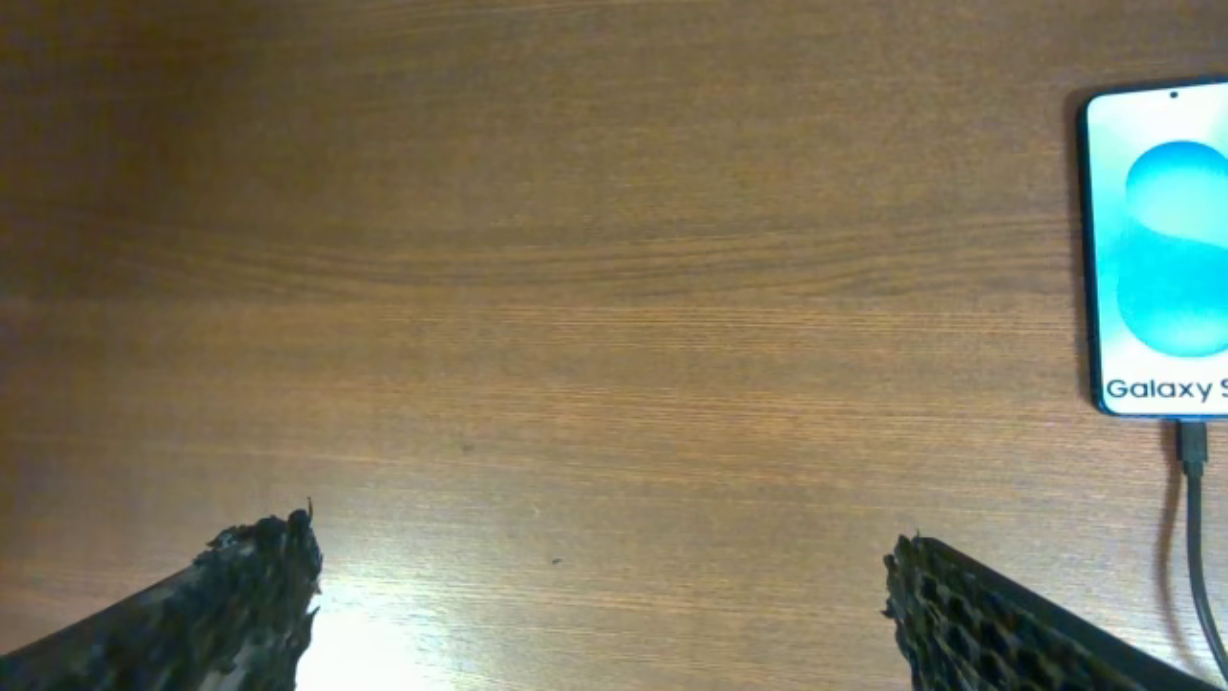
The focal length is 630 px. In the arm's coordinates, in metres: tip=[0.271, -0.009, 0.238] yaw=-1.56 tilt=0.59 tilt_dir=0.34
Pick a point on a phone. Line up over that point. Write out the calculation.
Phone: at (1154, 127)
Going straight down, the gripper lands at: (709, 452)
Error right in the image ≈ 0.216 m
Error up in the image ≈ 0.161 m
Image right, in the arm's axes = (cos(yaw), sin(yaw)) = (cos(-1.56), sin(-1.56)) = (0.011, -1.000)
Image up, in the arm's axes = (-sin(yaw), cos(yaw)) = (1.000, 0.011)
Move = error right × image right + error up × image up = 0.216 × (0.011, -1.000) + 0.161 × (1.000, 0.011) = (0.163, -0.214) m
Target = tip + move = (0.271, -0.009) + (0.163, -0.214) = (0.434, -0.223) m
Distance to move = √(0.163² + (-0.214)²) = 0.269 m
Already lined up (within 0.02 m)? 0.269 ≥ 0.02, so no
